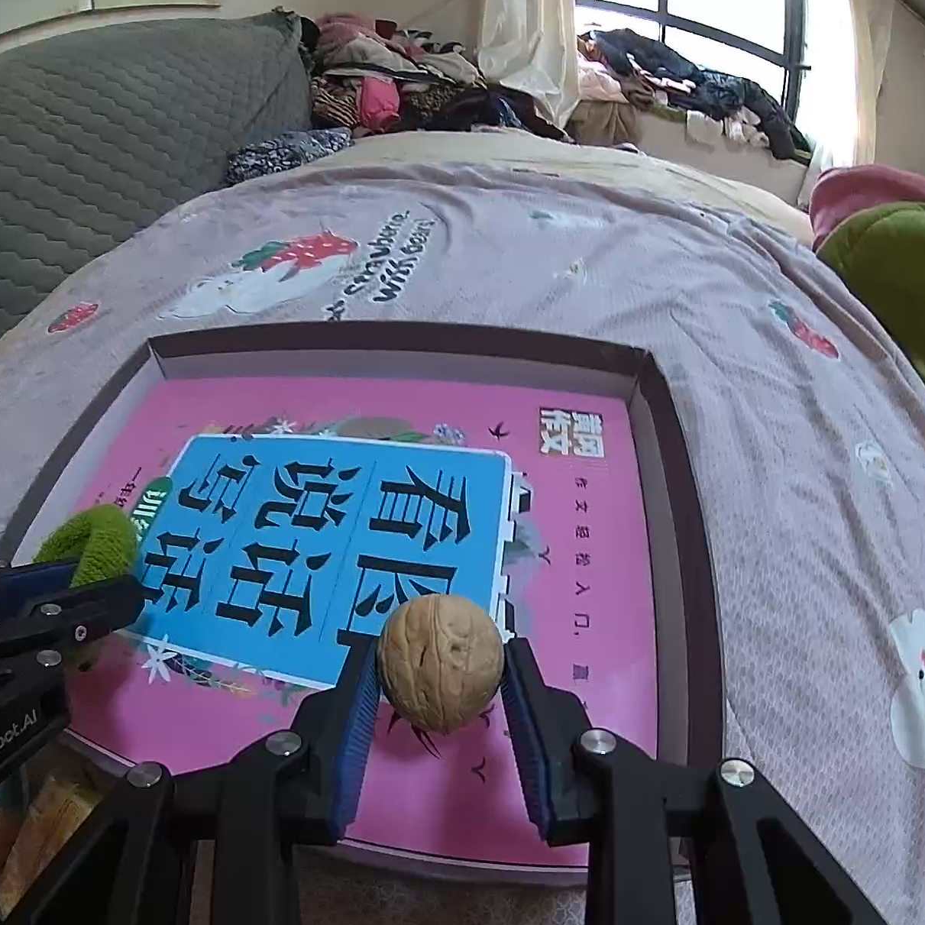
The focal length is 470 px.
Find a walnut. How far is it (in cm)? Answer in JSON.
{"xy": [438, 671], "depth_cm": 10.0}
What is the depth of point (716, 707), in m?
0.11
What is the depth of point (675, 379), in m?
0.24
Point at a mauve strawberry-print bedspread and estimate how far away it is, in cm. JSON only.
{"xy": [790, 456], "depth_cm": 20.3}
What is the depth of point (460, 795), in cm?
12.6
